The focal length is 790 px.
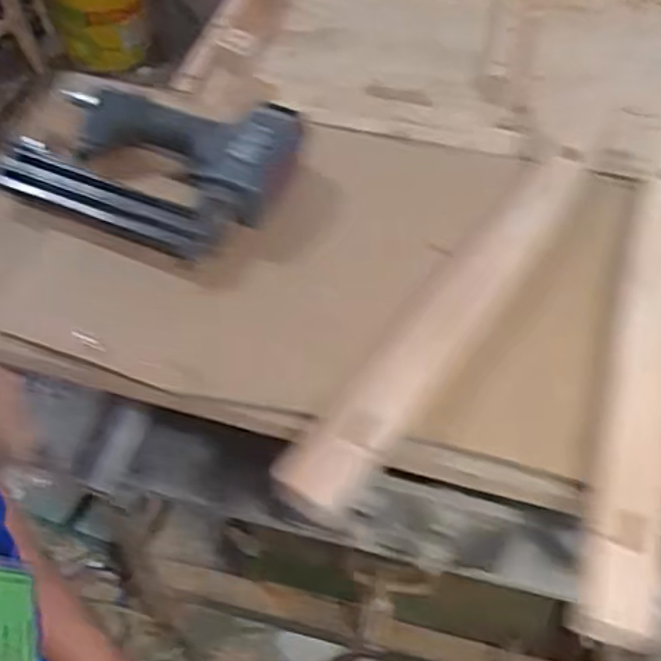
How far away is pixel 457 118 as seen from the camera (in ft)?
3.263

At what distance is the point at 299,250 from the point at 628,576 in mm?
369

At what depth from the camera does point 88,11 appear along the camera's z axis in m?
2.185

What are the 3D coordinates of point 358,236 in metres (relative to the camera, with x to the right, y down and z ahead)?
(0.024, -0.079, 0.675)

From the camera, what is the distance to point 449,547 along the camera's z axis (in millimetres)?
668

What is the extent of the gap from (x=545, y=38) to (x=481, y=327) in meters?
0.687

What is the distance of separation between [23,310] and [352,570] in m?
0.656

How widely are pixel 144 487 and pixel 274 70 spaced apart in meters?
0.570

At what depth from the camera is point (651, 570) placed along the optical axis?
617mm

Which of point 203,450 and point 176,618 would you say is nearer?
point 203,450

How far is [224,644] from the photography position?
1428 mm

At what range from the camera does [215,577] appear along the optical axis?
1.320 metres

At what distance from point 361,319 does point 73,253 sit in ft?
0.831

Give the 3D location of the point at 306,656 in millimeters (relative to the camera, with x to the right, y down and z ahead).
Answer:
(-43, 586, 1423)

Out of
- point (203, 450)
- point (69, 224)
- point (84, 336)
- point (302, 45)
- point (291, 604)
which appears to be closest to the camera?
point (84, 336)

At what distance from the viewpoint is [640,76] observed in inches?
40.84

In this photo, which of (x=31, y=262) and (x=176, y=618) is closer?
(x=31, y=262)

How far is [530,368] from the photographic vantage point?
60.5 centimetres

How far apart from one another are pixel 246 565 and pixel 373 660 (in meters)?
0.289

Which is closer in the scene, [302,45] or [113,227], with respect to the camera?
[113,227]

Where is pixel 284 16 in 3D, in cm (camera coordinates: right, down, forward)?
(-6.8, -46.4, 117.9)

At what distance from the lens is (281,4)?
117.5 cm

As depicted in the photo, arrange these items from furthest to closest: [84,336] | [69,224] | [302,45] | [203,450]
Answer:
[302,45], [203,450], [69,224], [84,336]
